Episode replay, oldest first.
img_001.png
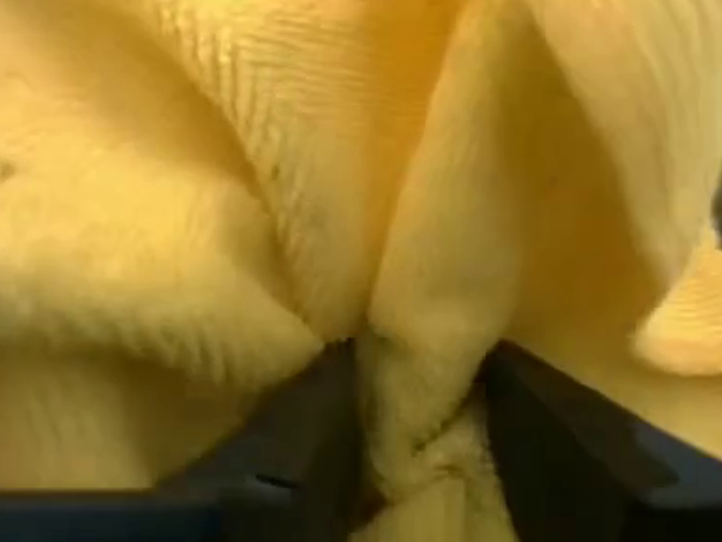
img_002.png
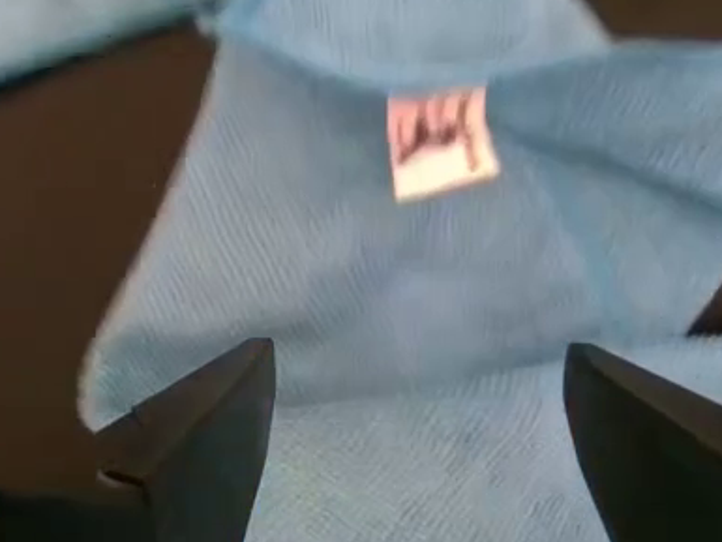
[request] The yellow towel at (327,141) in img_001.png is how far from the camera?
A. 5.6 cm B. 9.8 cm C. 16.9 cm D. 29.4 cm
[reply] B. 9.8 cm
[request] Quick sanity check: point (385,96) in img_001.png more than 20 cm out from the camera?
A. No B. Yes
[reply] A. No
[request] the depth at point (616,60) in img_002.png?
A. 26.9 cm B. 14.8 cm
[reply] B. 14.8 cm
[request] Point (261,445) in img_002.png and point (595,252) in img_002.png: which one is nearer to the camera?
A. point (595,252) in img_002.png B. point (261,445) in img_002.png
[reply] B. point (261,445) in img_002.png
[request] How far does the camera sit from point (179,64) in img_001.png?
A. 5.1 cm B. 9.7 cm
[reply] B. 9.7 cm
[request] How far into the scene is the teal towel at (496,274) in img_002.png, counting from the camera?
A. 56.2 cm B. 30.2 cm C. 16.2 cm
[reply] C. 16.2 cm
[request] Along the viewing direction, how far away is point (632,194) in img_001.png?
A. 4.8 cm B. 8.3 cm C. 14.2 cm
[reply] B. 8.3 cm
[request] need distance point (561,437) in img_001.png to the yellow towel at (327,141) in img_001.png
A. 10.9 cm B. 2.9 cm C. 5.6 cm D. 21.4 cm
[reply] C. 5.6 cm
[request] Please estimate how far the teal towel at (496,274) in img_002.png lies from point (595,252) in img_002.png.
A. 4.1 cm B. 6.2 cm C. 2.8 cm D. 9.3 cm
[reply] C. 2.8 cm
